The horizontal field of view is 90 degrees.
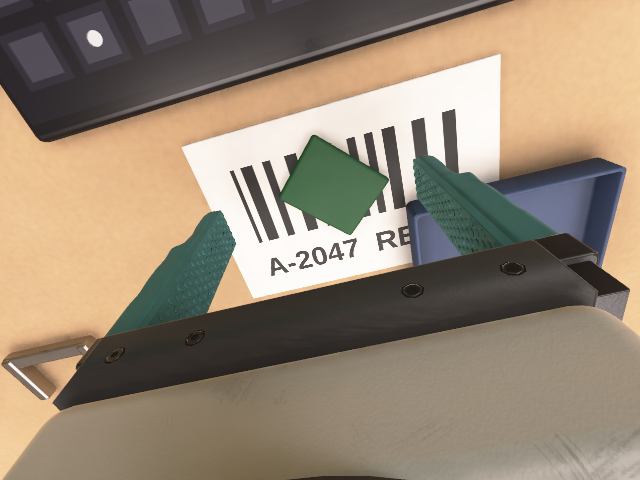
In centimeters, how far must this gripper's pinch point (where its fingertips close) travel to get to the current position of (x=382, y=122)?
6.8

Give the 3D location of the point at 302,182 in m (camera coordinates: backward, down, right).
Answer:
(-0.212, -0.038, -0.012)

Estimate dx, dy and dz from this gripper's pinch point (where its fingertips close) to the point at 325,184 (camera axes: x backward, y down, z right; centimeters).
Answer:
(-2.9, -1.6, 0.4)

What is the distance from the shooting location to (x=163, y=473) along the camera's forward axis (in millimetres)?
47

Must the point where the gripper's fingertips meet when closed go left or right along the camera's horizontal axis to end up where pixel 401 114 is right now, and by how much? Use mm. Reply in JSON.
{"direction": "right", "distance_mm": 51}

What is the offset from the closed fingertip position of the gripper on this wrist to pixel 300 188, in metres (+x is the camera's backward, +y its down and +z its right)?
(-0.030, -0.014, -0.013)

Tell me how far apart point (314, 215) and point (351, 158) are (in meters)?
0.047

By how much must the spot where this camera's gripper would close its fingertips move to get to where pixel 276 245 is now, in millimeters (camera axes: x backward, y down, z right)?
(-57, 25, -32)

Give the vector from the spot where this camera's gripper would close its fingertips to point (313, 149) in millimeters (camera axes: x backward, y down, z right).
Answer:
(-17, -36, -4)

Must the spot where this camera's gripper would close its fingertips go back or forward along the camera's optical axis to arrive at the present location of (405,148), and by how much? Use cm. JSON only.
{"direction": "forward", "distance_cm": 2.3}

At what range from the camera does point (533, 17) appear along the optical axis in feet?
0.577

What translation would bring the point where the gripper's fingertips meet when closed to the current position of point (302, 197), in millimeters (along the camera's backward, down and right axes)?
(-33, -8, -11)

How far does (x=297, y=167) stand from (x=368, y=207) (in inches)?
2.22

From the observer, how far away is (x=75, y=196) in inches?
8.72

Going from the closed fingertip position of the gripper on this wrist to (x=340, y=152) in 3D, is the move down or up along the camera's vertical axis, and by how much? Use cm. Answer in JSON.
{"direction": "up", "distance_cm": 3.5}

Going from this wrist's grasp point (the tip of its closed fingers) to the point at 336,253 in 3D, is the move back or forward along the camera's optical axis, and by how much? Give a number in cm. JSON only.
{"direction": "forward", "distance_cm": 6.1}

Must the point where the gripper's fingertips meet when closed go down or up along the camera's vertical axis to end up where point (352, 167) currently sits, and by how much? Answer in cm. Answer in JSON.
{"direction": "up", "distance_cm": 2.6}

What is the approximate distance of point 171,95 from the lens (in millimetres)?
182

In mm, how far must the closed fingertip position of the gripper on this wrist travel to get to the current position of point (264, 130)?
61

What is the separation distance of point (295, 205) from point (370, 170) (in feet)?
0.183
